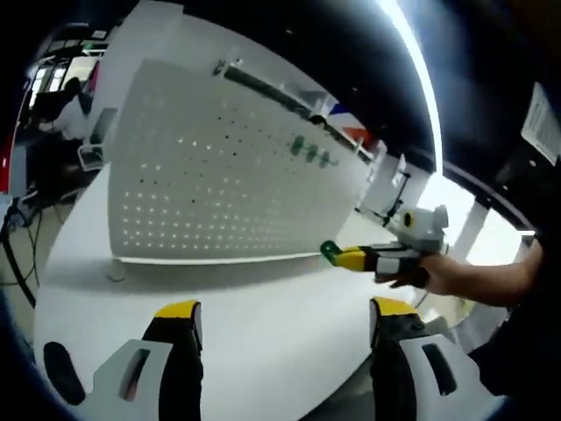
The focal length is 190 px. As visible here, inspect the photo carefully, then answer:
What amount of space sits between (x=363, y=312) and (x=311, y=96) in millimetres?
3256

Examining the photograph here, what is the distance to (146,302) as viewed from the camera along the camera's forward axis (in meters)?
0.232

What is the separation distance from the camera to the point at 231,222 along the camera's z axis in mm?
389

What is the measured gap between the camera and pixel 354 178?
1.887ft

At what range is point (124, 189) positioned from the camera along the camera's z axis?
22.1 cm

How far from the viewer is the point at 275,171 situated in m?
0.386

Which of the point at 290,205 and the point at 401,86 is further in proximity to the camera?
the point at 401,86

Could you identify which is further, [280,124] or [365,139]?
[365,139]

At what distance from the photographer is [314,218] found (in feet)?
1.815

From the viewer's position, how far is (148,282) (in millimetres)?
269

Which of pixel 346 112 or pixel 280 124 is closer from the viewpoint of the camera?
pixel 280 124

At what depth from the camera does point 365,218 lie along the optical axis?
1885mm

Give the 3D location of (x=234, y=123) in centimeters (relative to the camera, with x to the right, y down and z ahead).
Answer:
(-8.4, -15.6, 28.3)

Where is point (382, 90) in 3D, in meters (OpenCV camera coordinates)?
(1.733, -2.168, 2.389)

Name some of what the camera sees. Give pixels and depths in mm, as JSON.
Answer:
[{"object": "green hook", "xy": [330, 252], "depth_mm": 257}, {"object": "white pegboard mounting plate", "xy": [220, 184], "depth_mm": 330}, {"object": "white table", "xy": [263, 351], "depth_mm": 256}]

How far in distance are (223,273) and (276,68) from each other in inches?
125.07

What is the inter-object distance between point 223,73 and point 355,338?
236.6 centimetres

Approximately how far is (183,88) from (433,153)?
529.5cm
